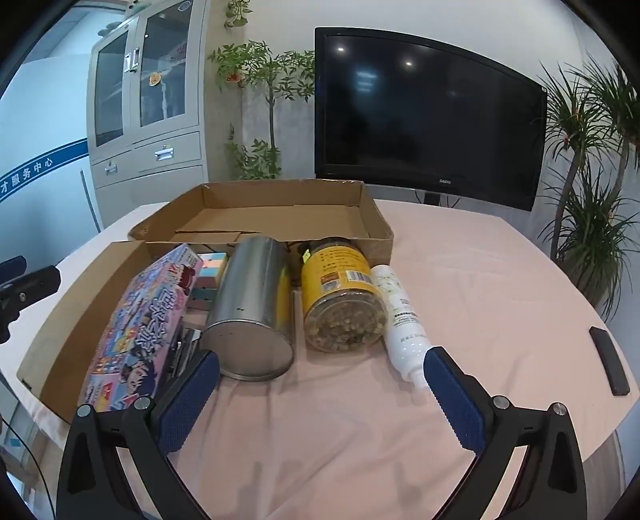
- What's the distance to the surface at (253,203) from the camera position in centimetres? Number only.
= 63.7
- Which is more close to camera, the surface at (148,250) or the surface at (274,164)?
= surface at (148,250)
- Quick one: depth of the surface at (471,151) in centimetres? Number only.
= 81.2
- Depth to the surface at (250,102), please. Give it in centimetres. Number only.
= 101.4
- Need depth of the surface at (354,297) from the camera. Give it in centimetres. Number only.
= 22.4
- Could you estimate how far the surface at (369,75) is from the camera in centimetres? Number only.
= 72.6
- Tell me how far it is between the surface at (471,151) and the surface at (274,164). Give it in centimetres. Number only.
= 95.2
